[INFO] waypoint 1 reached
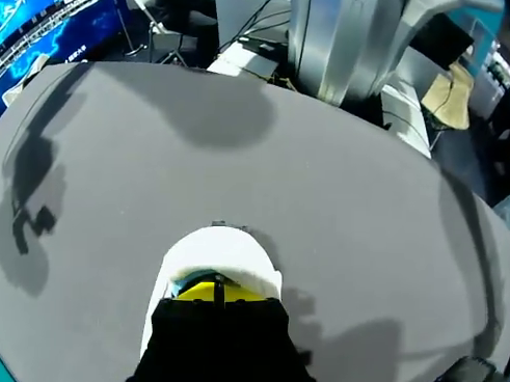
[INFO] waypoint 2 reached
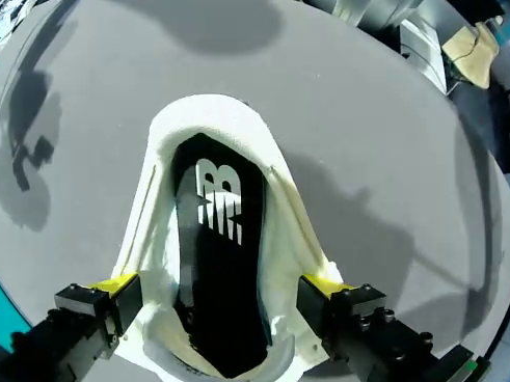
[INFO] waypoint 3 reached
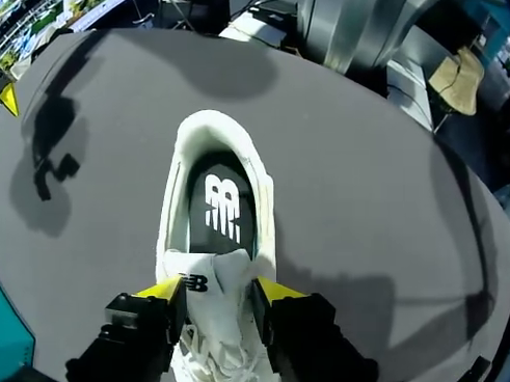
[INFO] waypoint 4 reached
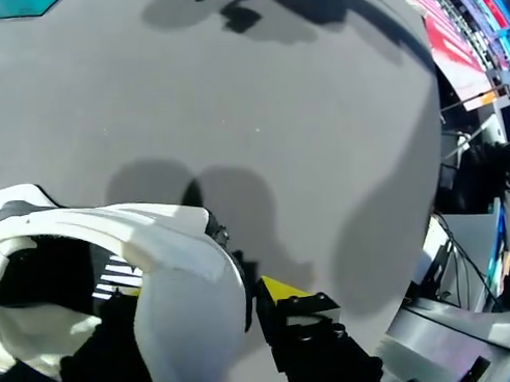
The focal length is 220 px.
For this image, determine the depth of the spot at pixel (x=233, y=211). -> 16.2 centimeters.
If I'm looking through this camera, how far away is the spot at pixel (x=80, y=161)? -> 13.3 centimeters.
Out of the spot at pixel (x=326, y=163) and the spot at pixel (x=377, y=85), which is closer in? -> The spot at pixel (x=326, y=163).
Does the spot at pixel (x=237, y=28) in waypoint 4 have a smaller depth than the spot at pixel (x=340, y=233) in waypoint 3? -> Yep.
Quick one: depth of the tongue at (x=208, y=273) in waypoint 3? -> 11.4 centimeters.
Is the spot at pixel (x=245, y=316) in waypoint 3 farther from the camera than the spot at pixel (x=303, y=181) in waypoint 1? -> Nope.
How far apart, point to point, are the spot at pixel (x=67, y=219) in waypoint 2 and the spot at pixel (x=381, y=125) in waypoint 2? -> 35.9 centimeters.
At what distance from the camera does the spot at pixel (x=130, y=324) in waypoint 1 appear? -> 15.5 centimeters.
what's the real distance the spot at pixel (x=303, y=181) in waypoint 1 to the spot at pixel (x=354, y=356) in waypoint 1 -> 19.7 centimeters.
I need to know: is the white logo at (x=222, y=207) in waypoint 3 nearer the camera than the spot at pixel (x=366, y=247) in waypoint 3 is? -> Yep.
